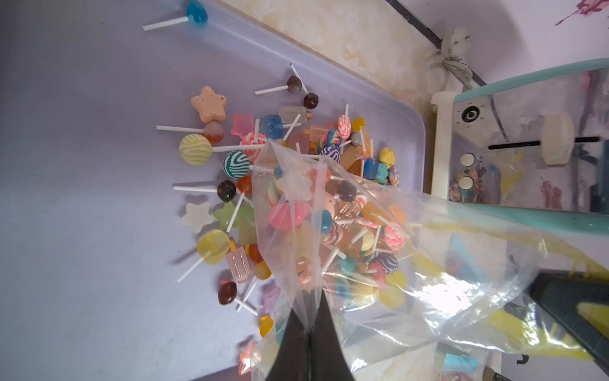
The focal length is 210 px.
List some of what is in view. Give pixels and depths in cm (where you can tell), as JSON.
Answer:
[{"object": "tray", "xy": [82, 165], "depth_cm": 12.2}, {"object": "bag", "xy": [362, 264]}]

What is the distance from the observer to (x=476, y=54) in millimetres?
416

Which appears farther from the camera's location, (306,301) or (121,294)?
(121,294)

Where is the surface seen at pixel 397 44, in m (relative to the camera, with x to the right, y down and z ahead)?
(0.121, -0.173, 0.281)

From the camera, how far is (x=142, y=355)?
13.8 centimetres

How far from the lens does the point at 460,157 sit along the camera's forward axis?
10.67 inches

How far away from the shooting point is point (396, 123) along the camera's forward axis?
10.94 inches

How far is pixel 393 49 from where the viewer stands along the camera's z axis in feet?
0.906

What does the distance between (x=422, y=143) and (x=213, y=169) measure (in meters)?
0.274

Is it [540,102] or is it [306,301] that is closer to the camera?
[306,301]

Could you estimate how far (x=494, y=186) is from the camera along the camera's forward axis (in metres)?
0.247

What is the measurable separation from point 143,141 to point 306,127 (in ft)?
0.416

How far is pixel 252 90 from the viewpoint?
17.6 centimetres

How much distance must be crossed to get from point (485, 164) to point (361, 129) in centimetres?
15.7

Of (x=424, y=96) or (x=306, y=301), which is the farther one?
(x=424, y=96)

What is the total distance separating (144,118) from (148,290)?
0.105 meters

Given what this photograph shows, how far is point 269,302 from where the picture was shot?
0.599 ft

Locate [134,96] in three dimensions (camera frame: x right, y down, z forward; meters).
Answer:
(-0.109, -0.052, 0.135)
